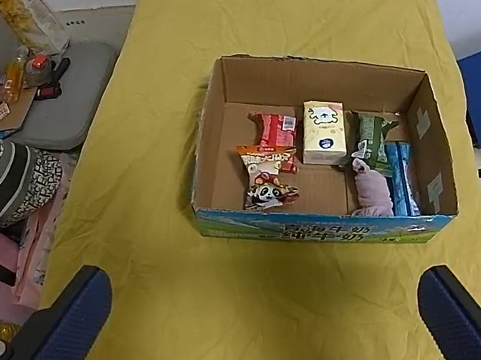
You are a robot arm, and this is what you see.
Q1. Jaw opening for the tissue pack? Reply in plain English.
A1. Just about 0.062 m.

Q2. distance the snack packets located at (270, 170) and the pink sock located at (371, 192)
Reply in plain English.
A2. Straight line: 0.137 m.

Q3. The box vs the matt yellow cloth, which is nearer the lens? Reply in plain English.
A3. Closer: the matt yellow cloth

